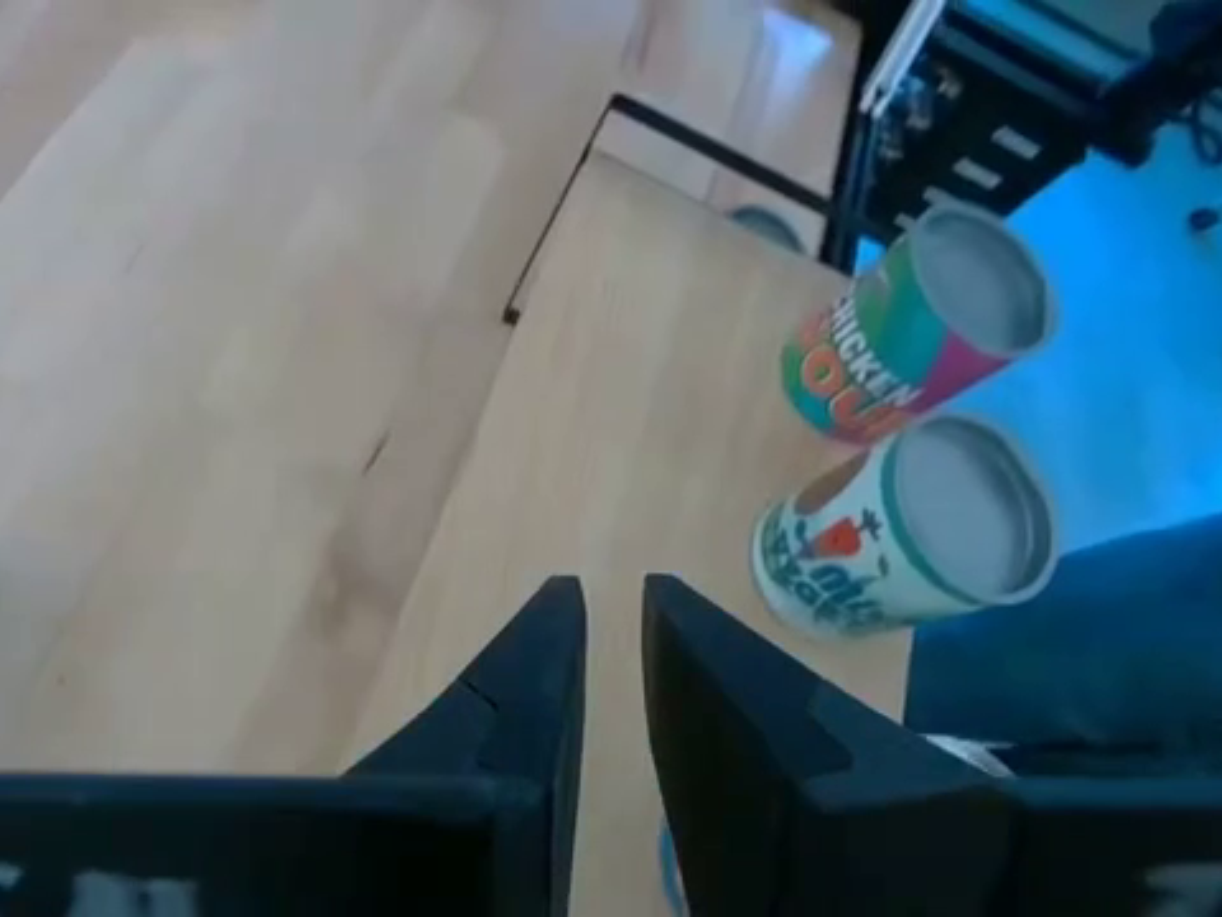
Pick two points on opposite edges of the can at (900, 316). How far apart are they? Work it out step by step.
True size ≈ 5.6 cm
Edge pixels: (863, 275), (966, 388)
Size in the image = sqrt((966 - 863)^2 + (388 - 275)^2) = 153 px
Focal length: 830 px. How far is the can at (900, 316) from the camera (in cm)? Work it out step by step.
Depth = focal length * true size / size in the image = 830 * 5.6 / 153 = 30.4 cm
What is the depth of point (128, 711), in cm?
37.1
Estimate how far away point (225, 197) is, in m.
0.48
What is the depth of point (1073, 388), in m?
1.89
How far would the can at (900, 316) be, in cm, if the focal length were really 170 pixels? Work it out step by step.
Depth = focal length * true size / size in the image = 170 * 5.6 / 153 = 6.2 cm
